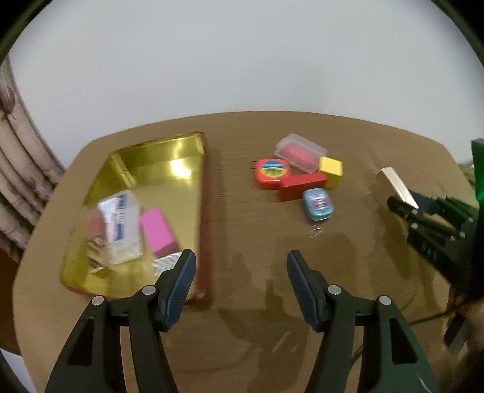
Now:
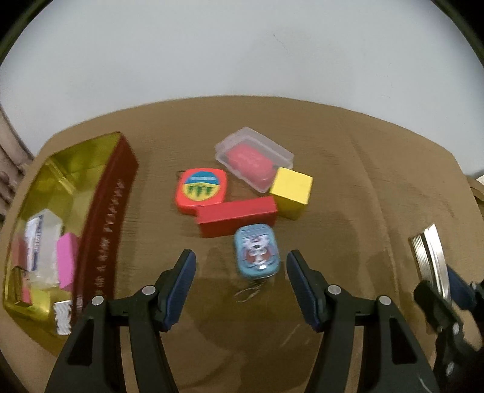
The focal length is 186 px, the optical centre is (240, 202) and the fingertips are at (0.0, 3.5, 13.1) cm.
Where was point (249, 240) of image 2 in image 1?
[312, 196]
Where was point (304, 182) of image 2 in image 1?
[338, 164]
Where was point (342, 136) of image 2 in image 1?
[355, 136]
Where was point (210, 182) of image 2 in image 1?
[279, 166]
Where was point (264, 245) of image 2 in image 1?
[323, 198]
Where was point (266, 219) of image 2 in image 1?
[320, 185]
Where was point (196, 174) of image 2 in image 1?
[267, 162]
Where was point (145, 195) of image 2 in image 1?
[224, 179]
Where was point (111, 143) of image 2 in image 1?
[190, 140]
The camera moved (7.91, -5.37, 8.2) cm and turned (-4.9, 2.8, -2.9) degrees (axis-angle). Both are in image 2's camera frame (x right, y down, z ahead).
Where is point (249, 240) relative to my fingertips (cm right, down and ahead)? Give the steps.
In image 1: (312, 196)
Lens distortion: too large to triangulate
Estimated depth ≈ 14.2 cm
Right of the camera = (x - centre x) * depth / focal length = (249 - 240) * 14.2 / 186 = 0.7 cm
Down from the camera = (y - centre y) * depth / focal length = (240 - 202) * 14.2 / 186 = 2.9 cm
From the fingertips = (right, down, depth) - fingertips = (0.7, 2.9, 14.2) - (0.0, 3.5, 13.1) = (0.7, -0.6, 1.1) cm
Between the fingers? maybe
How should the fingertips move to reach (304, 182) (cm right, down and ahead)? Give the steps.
In image 1: (338, 164)
Lens distortion: too large to triangulate
Estimated depth ≈ 15.9 cm
Right of the camera ≈ 5.8 cm
Down from the camera ≈ -1.8 cm
From the fingertips = (right, down, depth) - fingertips = (5.8, -1.8, 15.9) - (0.0, 3.5, 13.1) = (5.8, -5.3, 2.8) cm
Between the fingers? no
